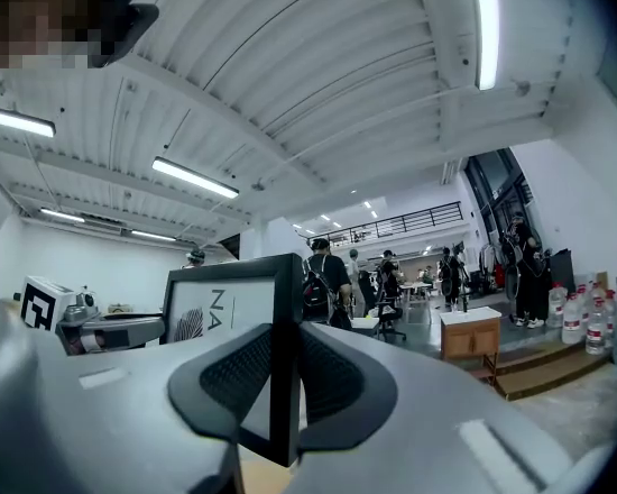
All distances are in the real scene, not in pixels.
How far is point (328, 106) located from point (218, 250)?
5.533m

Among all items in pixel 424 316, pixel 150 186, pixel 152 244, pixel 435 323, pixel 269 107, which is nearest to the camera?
pixel 269 107

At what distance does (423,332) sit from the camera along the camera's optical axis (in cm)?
242.6

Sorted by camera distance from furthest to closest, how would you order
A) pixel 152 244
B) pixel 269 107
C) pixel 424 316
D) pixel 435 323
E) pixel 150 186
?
pixel 152 244, pixel 424 316, pixel 435 323, pixel 150 186, pixel 269 107

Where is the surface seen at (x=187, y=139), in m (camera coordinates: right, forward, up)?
(-1.377, 1.491, 1.266)

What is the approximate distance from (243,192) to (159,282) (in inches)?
163.99

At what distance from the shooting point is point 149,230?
3621mm

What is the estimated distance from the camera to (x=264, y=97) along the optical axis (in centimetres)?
123.0

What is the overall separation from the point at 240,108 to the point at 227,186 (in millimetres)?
1108

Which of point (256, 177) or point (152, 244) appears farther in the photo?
point (152, 244)

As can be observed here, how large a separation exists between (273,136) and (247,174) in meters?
0.837

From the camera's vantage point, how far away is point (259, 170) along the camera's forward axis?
2.283m

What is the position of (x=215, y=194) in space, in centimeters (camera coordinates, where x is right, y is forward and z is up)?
(-168.2, 276.3, 96.7)

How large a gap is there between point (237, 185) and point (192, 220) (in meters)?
2.117

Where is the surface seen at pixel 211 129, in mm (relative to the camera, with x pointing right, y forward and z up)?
(-1032, 1455, 1296)

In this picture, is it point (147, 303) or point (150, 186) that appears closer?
point (150, 186)

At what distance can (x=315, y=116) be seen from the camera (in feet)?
4.978

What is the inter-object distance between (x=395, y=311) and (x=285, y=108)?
2909 millimetres

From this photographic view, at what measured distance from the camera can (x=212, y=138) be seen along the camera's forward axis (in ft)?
5.182

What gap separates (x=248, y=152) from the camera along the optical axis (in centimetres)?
190.5

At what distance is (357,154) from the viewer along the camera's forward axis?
2.163 meters

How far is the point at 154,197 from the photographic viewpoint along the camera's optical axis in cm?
244.1

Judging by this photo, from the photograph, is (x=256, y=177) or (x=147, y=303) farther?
(x=147, y=303)
